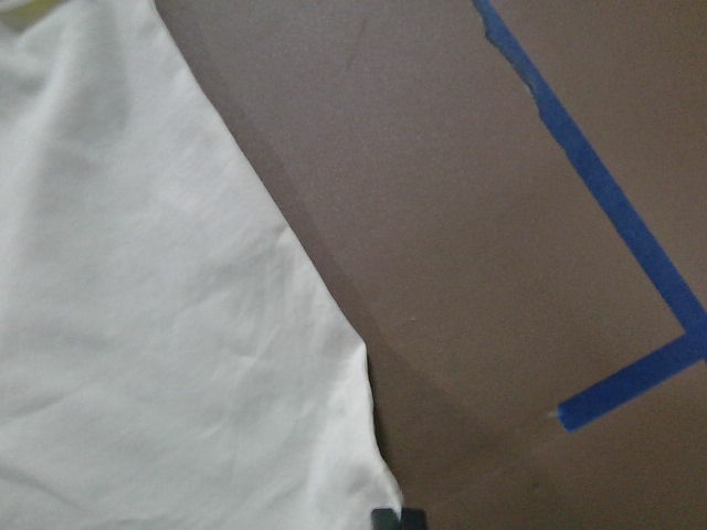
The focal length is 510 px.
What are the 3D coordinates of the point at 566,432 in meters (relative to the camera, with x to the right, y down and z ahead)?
(0.073, 0.058, 0.176)

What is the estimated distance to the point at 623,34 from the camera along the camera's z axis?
202 mm

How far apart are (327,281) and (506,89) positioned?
10.4 cm

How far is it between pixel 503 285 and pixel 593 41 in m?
0.10

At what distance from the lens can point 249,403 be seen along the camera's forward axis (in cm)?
18.8

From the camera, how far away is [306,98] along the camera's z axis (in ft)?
0.69

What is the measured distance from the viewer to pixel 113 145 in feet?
0.69

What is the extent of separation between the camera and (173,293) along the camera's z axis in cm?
19.8

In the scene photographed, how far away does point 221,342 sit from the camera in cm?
19.2

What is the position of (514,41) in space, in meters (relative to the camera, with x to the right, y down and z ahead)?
(0.064, -0.090, 0.206)

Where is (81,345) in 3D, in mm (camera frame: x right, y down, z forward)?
(-106, 32, 198)

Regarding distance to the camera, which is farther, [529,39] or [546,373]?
[529,39]

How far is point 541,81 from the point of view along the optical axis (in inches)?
7.94

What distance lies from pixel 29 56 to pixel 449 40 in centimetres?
18.1

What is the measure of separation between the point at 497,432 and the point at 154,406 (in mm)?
126

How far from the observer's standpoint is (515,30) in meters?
0.21

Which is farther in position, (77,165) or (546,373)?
(77,165)

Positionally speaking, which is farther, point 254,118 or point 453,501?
point 254,118

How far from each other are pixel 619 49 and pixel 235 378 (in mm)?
196

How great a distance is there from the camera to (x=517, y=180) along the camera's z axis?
0.20 metres

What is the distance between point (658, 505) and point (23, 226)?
0.847ft
